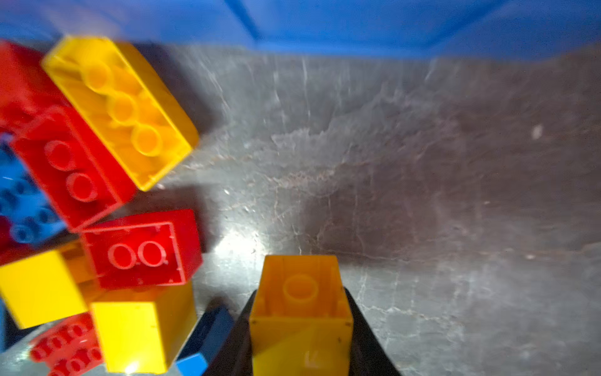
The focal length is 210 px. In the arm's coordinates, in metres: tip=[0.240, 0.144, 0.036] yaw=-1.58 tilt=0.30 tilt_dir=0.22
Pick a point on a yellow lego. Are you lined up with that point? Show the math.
Yellow lego: at (301, 317)
Going straight down, the gripper lands at: (298, 304)
Error right in the image: about 0.003 m
Error up in the image: about 0.012 m, after correcting for the viewing angle (in raw pixels, the point is below the landing spot)
Image right, in the arm's axes = (cos(yaw), sin(yaw)) = (cos(-1.58), sin(-1.58)) = (-0.009, -1.000)
Image up, in the arm's axes = (-sin(yaw), cos(yaw)) = (1.000, -0.009)
Move = error right * image right + error up * image up = 0.003 * (-0.009, -1.000) + 0.012 * (1.000, -0.009) = (0.012, -0.003) m
Target = tip + move = (0.240, 0.144) + (0.012, -0.003) = (0.252, 0.141) m
Distance to move = sqrt(0.012^2 + (-0.003)^2) = 0.012 m
Lined up (within 0.02 m)? 0.012 < 0.02, so yes
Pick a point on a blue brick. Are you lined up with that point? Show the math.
Blue brick: at (216, 323)
Going straight down, the gripper lands at: (298, 304)
Error right in the image: about -0.049 m
Error up in the image: about -0.029 m
Image right, in the arm's axes = (cos(yaw), sin(yaw)) = (cos(-1.58), sin(-1.58)) = (-0.009, -1.000)
Image up, in the arm's axes = (-sin(yaw), cos(yaw)) = (1.000, -0.009)
Move = error right * image right + error up * image up = -0.049 * (-0.009, -1.000) + (-0.029) * (1.000, -0.009) = (-0.029, 0.049) m
Target = tip + move = (0.240, 0.144) + (-0.029, 0.049) = (0.211, 0.193) m
Distance to move = sqrt((-0.029)^2 + 0.049^2) = 0.057 m
Lined up (within 0.02 m)? 0.057 >= 0.02, so no
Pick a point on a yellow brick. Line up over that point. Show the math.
Yellow brick: at (145, 320)
Going straight down, the gripper lands at: (298, 304)
Error right in the image: about -0.075 m
Error up in the image: about -0.013 m
Image right, in the arm's axes = (cos(yaw), sin(yaw)) = (cos(-1.58), sin(-1.58)) = (-0.009, -1.000)
Image up, in the arm's axes = (-sin(yaw), cos(yaw)) = (1.000, -0.009)
Move = error right * image right + error up * image up = -0.075 * (-0.009, -1.000) + (-0.013) * (1.000, -0.009) = (-0.012, 0.075) m
Target = tip + move = (0.240, 0.144) + (-0.012, 0.075) = (0.228, 0.219) m
Distance to move = sqrt((-0.012)^2 + 0.075^2) = 0.076 m
Lined up before the move (within 0.02 m)? 0.076 >= 0.02, so no
